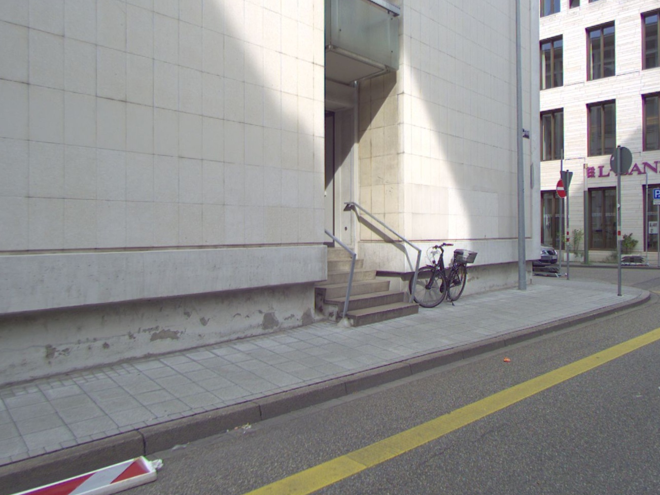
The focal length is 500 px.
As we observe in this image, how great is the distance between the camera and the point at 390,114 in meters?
8.93

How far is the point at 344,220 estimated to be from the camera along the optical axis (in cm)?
971

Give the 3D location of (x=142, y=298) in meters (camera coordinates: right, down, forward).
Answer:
(-2.05, 0.54, 5.49)

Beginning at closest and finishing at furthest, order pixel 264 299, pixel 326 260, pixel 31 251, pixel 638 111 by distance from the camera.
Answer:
pixel 31 251
pixel 264 299
pixel 326 260
pixel 638 111

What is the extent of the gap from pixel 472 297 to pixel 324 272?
398 cm

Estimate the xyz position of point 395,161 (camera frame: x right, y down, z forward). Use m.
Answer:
(1.17, -1.47, 8.89)

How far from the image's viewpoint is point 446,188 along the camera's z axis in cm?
973

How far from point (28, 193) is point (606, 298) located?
10407mm

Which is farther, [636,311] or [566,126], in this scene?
[566,126]

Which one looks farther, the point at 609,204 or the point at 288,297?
the point at 609,204

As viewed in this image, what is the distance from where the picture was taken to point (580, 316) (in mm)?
8571

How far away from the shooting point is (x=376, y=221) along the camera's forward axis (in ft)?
30.4

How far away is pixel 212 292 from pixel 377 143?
175 inches

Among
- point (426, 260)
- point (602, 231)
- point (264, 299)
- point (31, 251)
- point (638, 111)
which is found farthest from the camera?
point (602, 231)

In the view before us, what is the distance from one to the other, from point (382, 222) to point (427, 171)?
1253mm

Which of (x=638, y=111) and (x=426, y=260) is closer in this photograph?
(x=426, y=260)

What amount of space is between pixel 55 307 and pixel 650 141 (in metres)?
26.1

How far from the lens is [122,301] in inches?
211

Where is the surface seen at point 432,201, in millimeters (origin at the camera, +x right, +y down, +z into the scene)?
(1907, -836, 9373)

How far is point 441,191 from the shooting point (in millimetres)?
9590

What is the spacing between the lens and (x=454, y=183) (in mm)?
9937

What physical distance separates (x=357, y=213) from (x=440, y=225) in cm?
159

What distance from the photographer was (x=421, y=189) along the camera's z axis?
9.13 metres
